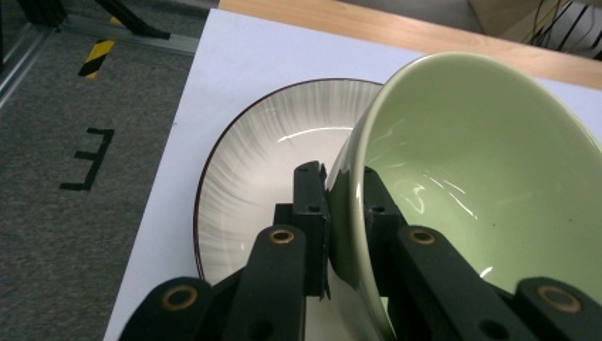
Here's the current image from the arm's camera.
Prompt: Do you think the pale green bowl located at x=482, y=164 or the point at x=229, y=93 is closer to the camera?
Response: the pale green bowl located at x=482, y=164

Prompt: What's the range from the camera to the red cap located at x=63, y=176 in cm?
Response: not in the image

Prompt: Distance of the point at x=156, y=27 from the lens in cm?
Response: 110.4 cm

